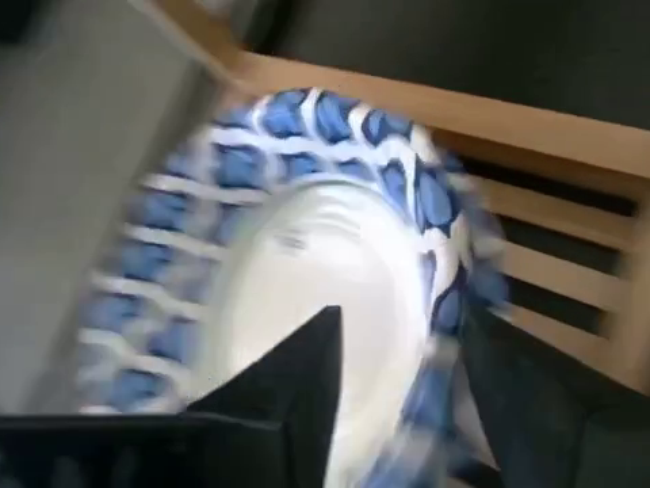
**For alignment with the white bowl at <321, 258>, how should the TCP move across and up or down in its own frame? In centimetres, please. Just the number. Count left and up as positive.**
(3.1, -2.0)

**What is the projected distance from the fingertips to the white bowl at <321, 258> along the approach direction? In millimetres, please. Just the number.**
98

